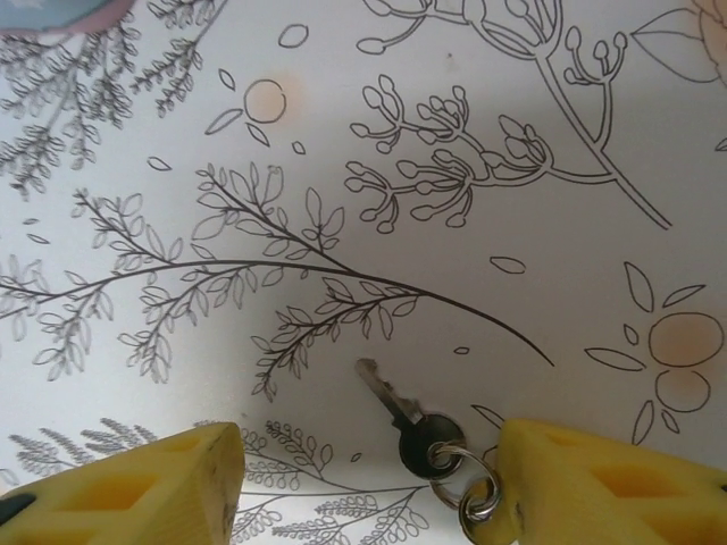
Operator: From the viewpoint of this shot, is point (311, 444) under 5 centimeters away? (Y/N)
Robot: N.
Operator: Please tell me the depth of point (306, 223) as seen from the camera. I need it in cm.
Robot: 9.2 centimeters or so.
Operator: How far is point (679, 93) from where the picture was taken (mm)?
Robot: About 76 millimeters from the camera.
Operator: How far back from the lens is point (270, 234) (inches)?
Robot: Point (270, 234) sits about 3.7 inches away.
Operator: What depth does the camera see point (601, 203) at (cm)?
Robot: That's 8.1 centimeters.
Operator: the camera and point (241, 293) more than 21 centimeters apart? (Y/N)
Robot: N.
